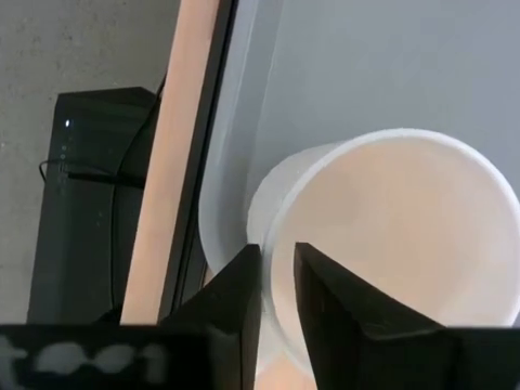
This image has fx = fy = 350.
The forward distance from the fingertips along the approach axis to the white cup is 4.6cm.
The lateral correction needed for the white cup is to the right.
In the left-right direction, the tray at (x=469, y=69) is displaced from the claw by 11.0cm to the right.
The tray lies ahead of the gripper tips, along the gripper axis, by 10.7cm.
